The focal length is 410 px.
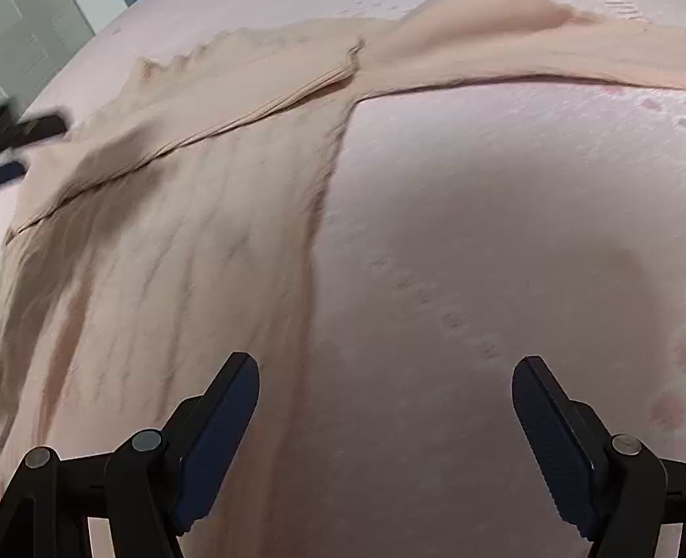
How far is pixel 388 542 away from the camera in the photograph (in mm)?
110

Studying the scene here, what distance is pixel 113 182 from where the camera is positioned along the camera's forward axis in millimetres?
283

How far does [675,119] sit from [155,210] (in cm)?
31.4

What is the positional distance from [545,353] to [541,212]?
6.4 cm

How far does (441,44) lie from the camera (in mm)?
235

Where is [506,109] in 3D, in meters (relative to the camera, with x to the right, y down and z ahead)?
(0.089, -0.093, 0.199)

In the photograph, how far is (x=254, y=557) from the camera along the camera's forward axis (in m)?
0.117

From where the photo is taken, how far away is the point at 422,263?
163 mm

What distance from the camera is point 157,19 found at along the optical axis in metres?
0.696

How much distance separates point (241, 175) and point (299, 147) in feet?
0.123

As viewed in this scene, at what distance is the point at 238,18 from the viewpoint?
0.452m

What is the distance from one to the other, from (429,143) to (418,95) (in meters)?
0.050

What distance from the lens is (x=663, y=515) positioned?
1.68 inches

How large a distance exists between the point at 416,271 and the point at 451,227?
25 mm

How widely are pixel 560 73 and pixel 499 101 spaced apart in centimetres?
4.9

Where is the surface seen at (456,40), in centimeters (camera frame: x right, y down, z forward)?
(7.3, -15.8, 23.2)

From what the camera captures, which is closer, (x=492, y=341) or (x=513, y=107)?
(x=492, y=341)

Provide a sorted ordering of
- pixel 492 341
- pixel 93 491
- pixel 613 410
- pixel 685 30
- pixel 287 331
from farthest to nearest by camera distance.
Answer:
pixel 685 30
pixel 287 331
pixel 492 341
pixel 613 410
pixel 93 491

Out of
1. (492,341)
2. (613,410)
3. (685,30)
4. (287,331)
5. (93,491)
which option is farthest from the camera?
(685,30)

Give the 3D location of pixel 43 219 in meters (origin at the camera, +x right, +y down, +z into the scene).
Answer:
(-0.282, -0.049, 0.305)

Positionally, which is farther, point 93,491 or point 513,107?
point 513,107

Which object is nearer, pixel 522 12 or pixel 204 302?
pixel 204 302

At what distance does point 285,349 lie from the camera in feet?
0.520
